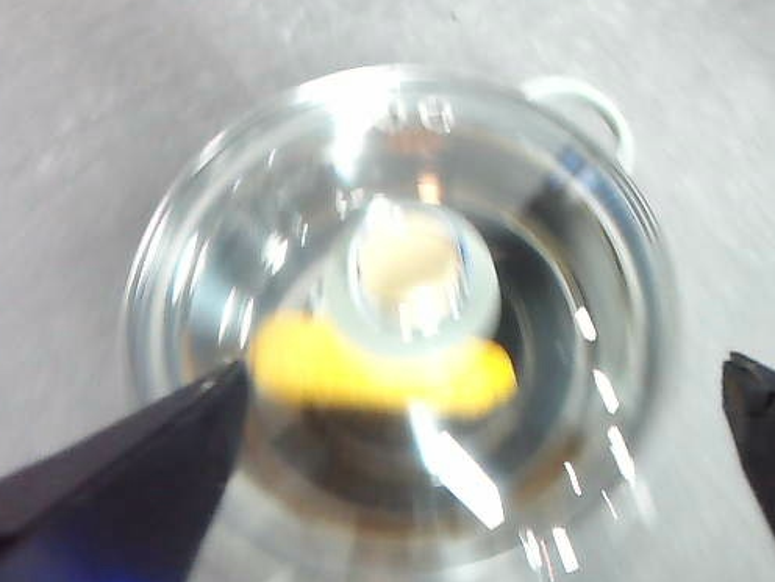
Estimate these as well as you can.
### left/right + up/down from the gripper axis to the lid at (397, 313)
left 3.2cm, then down 4.5cm

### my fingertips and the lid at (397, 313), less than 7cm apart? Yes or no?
no

